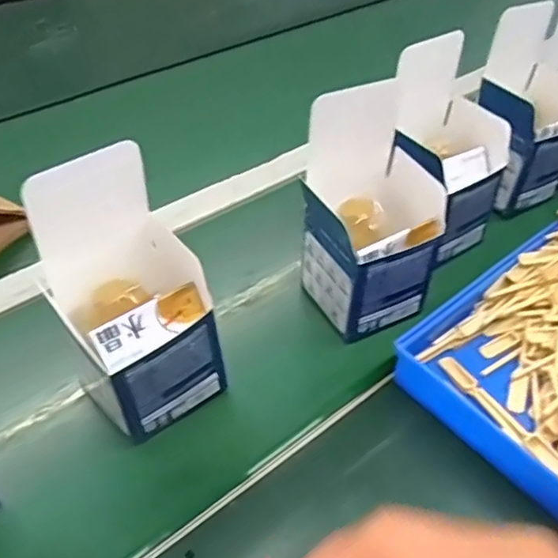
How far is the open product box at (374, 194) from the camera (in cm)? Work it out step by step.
Edge pixels: (376, 81), (371, 335)
Real size ≈ 20.5 cm
Apparent size = √((376 - 371)² + (335 - 81)²) = 254 px
Focal length ≈ 610 px
Distance from the camera = focal length × real size / apparent size = 610 × 20.5 / 254 = 49.2 cm
